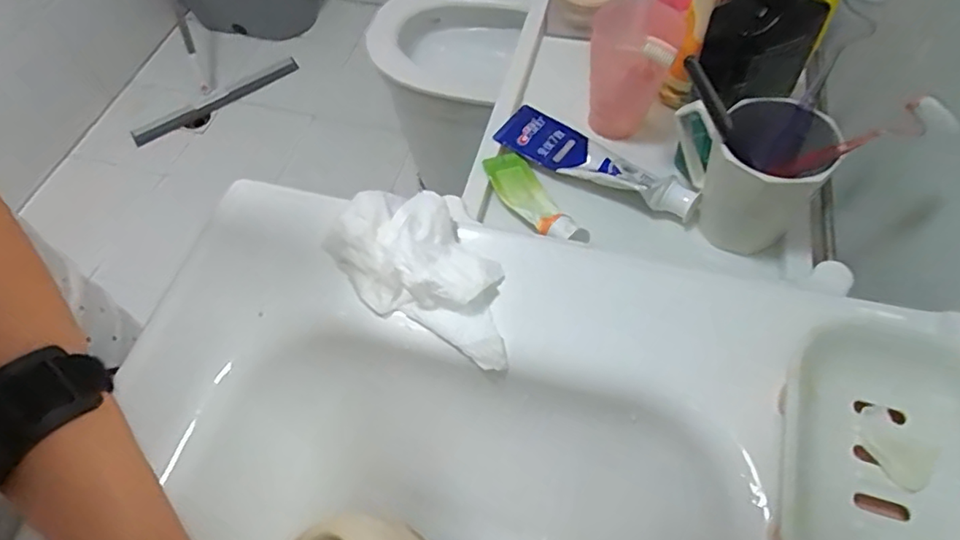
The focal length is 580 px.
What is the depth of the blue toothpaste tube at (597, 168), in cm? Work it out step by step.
Endpoints: (506, 122), (693, 214)
Physical size ≈ 19.2 cm
Size in the image = √((693 - 506)² + (214 - 122)²) = 208 px
Depth = focal length · physical size / size in the image = 580 · 19.2 / 208 = 53.5 cm
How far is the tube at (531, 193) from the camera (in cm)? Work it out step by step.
Endpoints: (502, 153), (580, 242)
Physical size ≈ 10.5 cm
Size in the image = √((580 - 502)² + (242 - 153)²) = 118 px
Depth = focal length · physical size / size in the image = 580 · 10.5 / 118 = 51.6 cm
